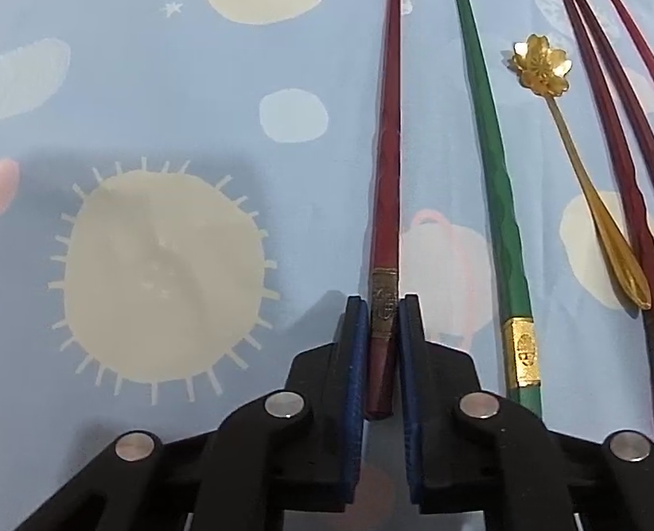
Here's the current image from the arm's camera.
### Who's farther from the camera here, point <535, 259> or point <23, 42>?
point <23, 42>

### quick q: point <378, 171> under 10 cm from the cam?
nope

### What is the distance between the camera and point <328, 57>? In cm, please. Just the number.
17.2

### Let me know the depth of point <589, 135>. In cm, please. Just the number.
16.6

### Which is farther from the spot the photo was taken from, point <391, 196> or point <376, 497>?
point <391, 196>

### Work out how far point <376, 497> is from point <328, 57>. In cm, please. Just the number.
14.9

